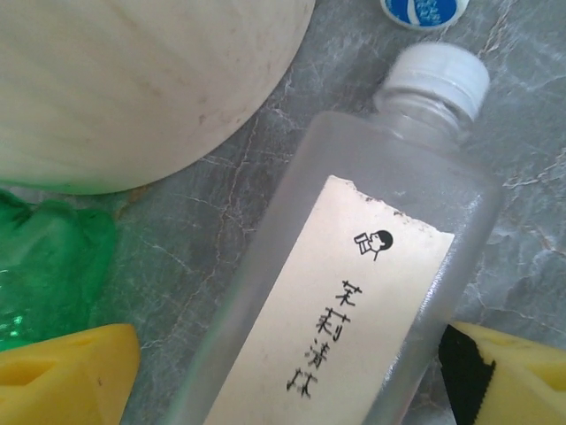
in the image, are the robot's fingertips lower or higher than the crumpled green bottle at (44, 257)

lower

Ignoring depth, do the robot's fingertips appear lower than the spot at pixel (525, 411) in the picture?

no

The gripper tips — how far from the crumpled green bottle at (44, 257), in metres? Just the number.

0.101

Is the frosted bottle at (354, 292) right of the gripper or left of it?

right

